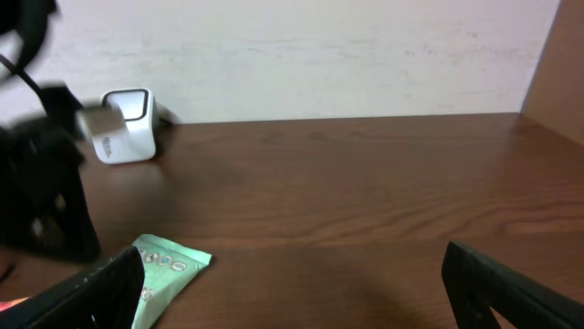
### For this image, is the point at (270, 74) less than 90 centimeters away from the camera?
(a) No
(b) Yes
b

### In this image, is the point at (517, 263) over 12 centimeters away from the camera?
(a) Yes
(b) No
a

### Need the farther of the point at (191, 109) and the point at (492, 159) from the camera.
(a) the point at (492, 159)
(b) the point at (191, 109)
b

